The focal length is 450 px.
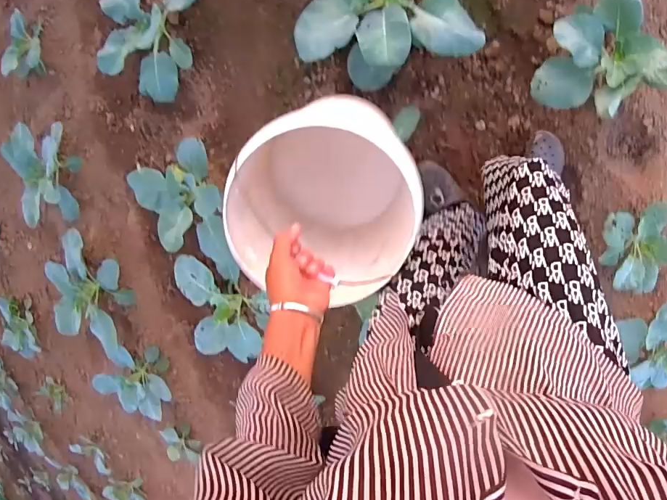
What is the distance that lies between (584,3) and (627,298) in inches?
34.11

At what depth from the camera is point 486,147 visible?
1119 millimetres

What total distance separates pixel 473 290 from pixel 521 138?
2.449 ft

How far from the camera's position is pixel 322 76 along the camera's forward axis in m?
1.134

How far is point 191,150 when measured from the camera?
110.9cm

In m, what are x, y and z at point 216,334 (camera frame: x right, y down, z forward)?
(-0.382, 0.264, 1.377)

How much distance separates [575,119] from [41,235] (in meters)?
1.977

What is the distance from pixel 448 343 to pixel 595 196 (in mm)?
886

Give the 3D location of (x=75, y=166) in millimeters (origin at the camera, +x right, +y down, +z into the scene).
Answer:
(-922, -267, 1350)

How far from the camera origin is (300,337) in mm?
472

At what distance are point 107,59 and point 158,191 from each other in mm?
408

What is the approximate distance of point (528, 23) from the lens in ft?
3.107

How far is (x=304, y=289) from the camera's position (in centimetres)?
50.2

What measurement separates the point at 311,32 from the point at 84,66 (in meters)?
0.881

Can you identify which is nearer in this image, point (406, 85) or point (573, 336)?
point (573, 336)

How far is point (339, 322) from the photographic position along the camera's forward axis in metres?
1.473

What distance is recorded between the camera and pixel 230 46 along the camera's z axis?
1.175 metres

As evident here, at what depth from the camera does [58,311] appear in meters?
1.413

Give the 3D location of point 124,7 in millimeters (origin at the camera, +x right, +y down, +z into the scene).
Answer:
(-622, -634, 1003)

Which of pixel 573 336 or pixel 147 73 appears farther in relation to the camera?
pixel 147 73
